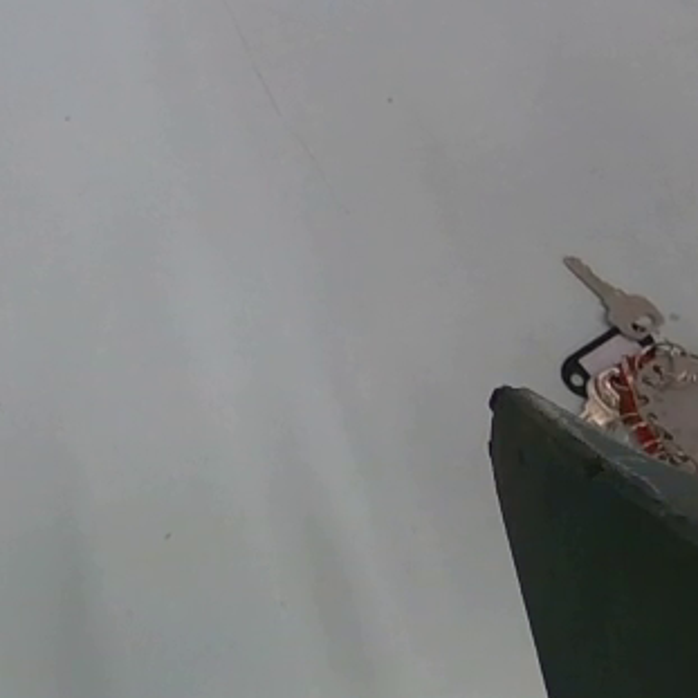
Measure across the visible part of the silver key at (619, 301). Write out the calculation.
True span ≈ 5.1 cm
Opposite edges: (573, 256), (651, 333)
Span in pixels = √((651 − 573)² + (333 − 256)²) = 110 px
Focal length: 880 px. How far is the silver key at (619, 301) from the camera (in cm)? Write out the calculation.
Depth = focal length × true span ÷ span in pixels = 880 × 5.1 ÷ 110 = 40.8 cm
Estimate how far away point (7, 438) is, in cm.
40.0
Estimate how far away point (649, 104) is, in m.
0.469
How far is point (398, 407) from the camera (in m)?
0.399
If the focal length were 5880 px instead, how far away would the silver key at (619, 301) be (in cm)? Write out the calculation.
Depth = focal length × true span ÷ span in pixels = 5880 × 5.1 ÷ 110 = 272.6 cm
